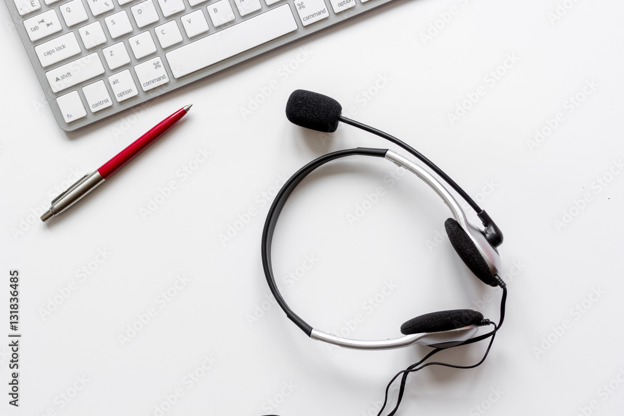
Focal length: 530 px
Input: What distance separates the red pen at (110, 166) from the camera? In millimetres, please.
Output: That's 380 millimetres.
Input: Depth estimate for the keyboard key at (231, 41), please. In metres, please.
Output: Somewhere near 0.367 metres.
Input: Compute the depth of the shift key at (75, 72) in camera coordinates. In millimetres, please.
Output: Looks like 371 millimetres.
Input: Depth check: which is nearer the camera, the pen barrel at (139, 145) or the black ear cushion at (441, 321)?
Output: The black ear cushion sits closer.
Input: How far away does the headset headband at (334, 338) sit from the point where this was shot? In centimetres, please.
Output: Its depth is about 33.8 centimetres.
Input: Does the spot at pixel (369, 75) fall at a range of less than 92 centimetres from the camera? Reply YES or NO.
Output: YES
